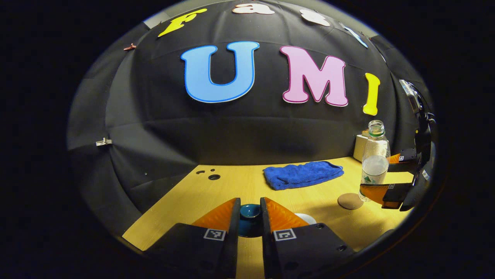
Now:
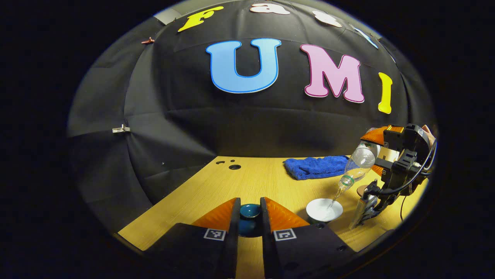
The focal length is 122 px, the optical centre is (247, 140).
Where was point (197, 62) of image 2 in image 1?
[173, 70]
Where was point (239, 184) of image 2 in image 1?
[218, 194]
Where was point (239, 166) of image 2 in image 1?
[219, 176]
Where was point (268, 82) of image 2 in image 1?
[244, 89]
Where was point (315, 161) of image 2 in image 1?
[295, 169]
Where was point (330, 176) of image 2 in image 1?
[310, 185]
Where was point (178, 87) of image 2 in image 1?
[155, 97]
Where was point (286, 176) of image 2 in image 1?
[265, 186]
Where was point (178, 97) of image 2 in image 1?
[155, 107]
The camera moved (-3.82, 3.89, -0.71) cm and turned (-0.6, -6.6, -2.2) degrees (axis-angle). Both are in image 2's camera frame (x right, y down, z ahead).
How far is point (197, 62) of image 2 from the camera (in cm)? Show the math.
Same point in image 1: (173, 70)
Lens distortion: too large to triangulate
Estimated depth: about 40.5 cm
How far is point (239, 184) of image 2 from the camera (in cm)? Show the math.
Same point in image 1: (218, 194)
Lens distortion: too large to triangulate
Estimated depth: about 38.2 cm
